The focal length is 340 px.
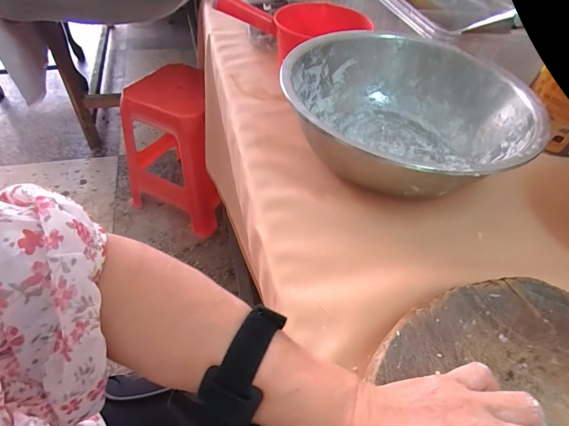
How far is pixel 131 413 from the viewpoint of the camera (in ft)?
1.151

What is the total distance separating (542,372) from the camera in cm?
27.9

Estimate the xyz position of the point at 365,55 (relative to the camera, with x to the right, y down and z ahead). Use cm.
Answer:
(13.7, -26.8, 57.5)

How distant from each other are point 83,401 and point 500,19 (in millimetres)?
639

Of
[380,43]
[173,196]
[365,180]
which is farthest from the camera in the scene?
[173,196]

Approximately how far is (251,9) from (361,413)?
0.639 metres

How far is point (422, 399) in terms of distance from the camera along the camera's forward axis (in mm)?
196

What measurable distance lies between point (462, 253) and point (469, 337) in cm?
13.5

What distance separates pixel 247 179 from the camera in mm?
475

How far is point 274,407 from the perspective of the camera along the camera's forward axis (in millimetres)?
192

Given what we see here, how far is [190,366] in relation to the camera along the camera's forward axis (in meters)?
0.197

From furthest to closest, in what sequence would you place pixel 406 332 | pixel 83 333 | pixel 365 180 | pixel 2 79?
pixel 2 79 > pixel 365 180 > pixel 406 332 > pixel 83 333

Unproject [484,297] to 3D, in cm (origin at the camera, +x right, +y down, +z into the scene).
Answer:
(19.1, 8.0, 32.1)

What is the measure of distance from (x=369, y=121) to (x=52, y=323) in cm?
52.0

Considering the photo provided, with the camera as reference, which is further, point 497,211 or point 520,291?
point 497,211

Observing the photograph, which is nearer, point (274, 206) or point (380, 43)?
point (274, 206)

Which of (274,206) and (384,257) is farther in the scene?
(274,206)

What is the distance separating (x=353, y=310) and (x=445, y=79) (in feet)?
1.438

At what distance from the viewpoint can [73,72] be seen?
1719 millimetres

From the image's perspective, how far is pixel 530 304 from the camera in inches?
12.57

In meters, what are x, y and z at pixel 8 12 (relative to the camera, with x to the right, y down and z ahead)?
(-0.724, -0.526, 0.885)

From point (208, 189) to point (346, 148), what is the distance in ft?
2.830

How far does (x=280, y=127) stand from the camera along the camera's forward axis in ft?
1.750
